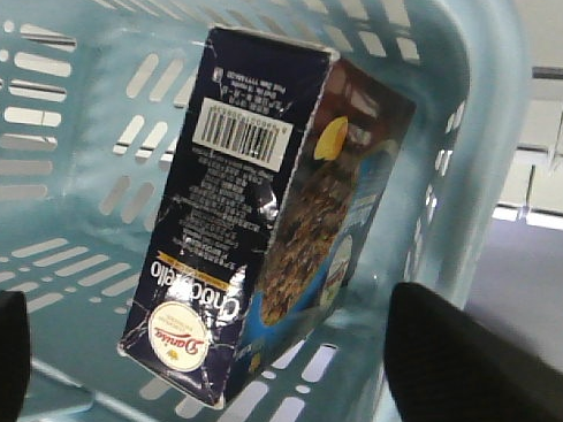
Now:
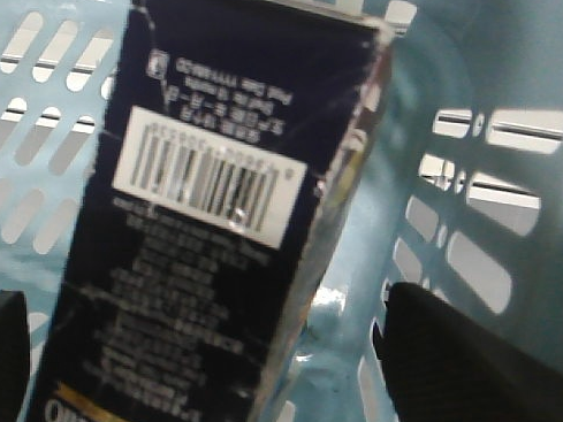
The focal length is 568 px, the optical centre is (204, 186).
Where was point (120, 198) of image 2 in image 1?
[195, 147]
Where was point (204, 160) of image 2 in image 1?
[240, 124]
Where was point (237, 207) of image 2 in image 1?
[257, 150]
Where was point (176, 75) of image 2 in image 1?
[227, 80]
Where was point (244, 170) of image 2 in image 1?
[261, 129]
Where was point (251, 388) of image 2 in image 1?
[263, 250]
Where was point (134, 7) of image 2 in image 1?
[206, 45]
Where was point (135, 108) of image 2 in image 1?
[205, 98]
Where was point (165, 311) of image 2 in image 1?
[217, 208]
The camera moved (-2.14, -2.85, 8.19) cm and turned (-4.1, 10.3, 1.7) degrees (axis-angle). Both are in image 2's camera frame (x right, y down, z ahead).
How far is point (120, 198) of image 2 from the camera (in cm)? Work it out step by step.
Match in image 1: (195, 147)
Lens distortion: small
Without the rotation = (195, 147) rotated by (4.1, -10.3, -1.7) degrees = (89, 106)
Disparity in y = 106 - 198 = -92 px
Pixels from centre = 106 - 186 = -80 px
Depth = (focal length × move down - pixels from centre × move ahead) / disparity = (568 × (-2.85) - (-80) × 8.19) / (-92) = (-1618.8 - (-655.2)) / (-92) = -963.6 / (-92) = 10.5 cm
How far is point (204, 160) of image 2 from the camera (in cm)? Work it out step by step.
Match in image 1: (240, 124)
Lens distortion: small
Without the rotation = (240, 124) rotated by (4.1, -10.3, -1.7) degrees = (135, 82)
Disparity in y = 82 - 160 = -78 px
Pixels from centre = 82 - 186 = -104 px
Depth = (focal length × move down - pixels from centre × move ahead) / disparity = (568 × (-2.85) - (-104) × 8.19) / (-78) = (-1618.8 - (-851.76)) / (-78) = -767.04 / (-78) = 9.8 cm
